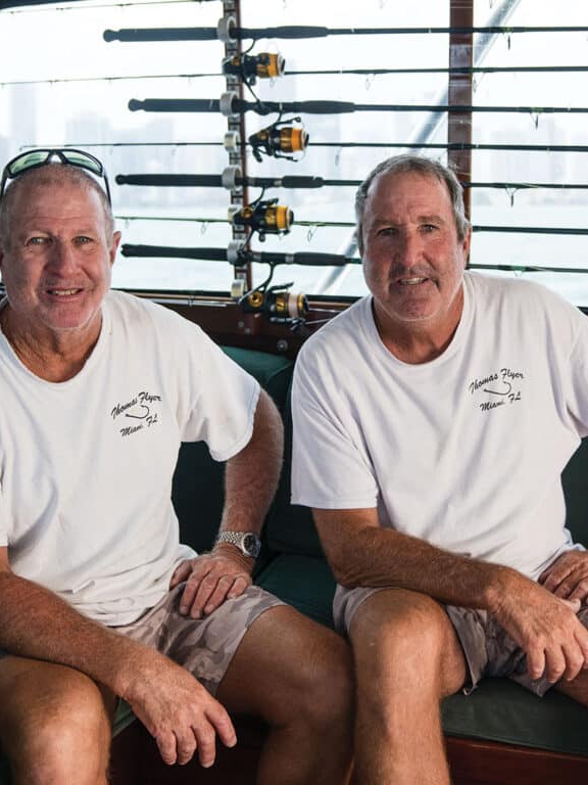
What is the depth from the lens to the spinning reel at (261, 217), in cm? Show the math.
Edges: (233, 225), (291, 209)
Physical size across the line of sight ~ 17.5 cm
Size in the image = sqrt((291 - 233)**2 + (225 - 209)**2) = 60 px
Focal length ~ 1070 px
Distance = focal length * physical size / size in the image = 1070 * 17.5 / 60 = 312.1 cm
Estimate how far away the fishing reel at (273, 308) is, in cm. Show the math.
Edges: (239, 298), (307, 315)
Physical size across the line of sight ~ 20.1 cm
Size in the image = sqrt((307 - 239)**2 + (315 - 298)**2) = 70 px
Distance = focal length * physical size / size in the image = 1070 * 20.1 / 70 = 307.2 cm
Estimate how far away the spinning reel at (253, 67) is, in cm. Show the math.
Edges: (223, 70), (284, 67)
Physical size across the line of sight ~ 17.6 cm
Size in the image = sqrt((284 - 223)**2 + (70 - 67)**2) = 61 px
Distance = focal length * physical size / size in the image = 1070 * 17.6 / 61 = 308.7 cm
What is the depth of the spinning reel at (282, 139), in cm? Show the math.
Edges: (247, 139), (309, 139)
Physical size across the line of sight ~ 17.4 cm
Size in the image = 309 - 247 = 62 px
Distance = focal length * physical size / size in the image = 1070 * 17.4 / 62 = 300.3 cm
